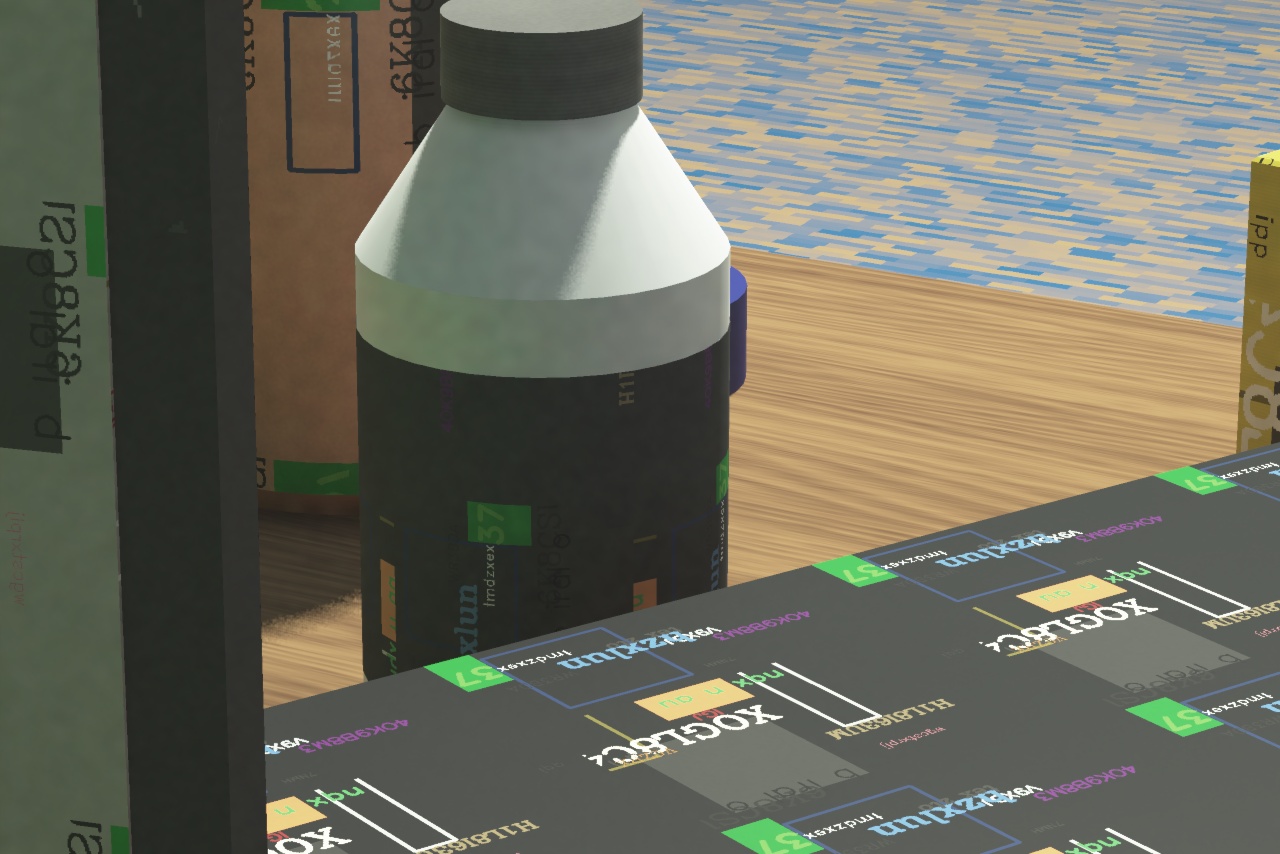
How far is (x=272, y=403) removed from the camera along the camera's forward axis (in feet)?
2.411

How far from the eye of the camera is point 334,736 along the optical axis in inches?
19.96

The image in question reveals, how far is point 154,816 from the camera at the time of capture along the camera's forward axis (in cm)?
34.4

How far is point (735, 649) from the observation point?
1.754 ft

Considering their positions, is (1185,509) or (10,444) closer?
(10,444)

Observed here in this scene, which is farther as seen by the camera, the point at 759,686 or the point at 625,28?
the point at 625,28

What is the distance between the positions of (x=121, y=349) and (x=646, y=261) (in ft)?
0.888

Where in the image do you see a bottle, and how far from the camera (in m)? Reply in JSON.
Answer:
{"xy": [538, 350], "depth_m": 0.594}

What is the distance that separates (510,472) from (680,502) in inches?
1.08

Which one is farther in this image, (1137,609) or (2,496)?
(1137,609)

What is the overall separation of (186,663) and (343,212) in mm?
388

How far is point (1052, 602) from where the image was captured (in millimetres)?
551

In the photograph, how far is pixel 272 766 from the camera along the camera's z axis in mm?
498

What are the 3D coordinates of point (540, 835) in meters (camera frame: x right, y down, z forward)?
(-0.012, 0.048, 0.479)

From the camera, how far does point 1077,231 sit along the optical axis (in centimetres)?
328.8

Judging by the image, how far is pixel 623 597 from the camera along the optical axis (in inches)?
23.99

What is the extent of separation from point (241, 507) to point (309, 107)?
1.261 ft

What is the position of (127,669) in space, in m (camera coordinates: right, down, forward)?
(-0.042, 0.020, 0.340)
